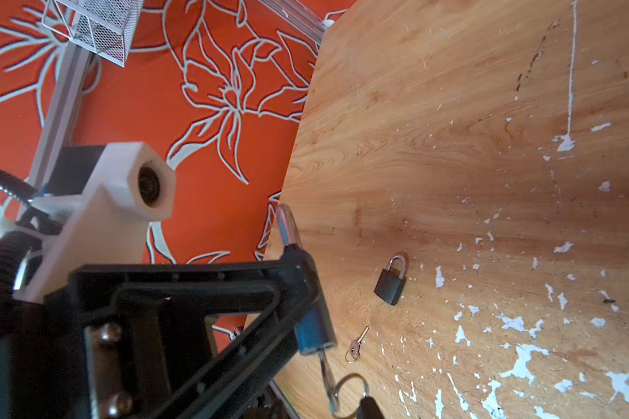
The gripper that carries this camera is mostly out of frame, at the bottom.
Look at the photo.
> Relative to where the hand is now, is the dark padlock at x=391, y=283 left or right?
Right.
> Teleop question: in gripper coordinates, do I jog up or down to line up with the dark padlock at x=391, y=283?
Down.
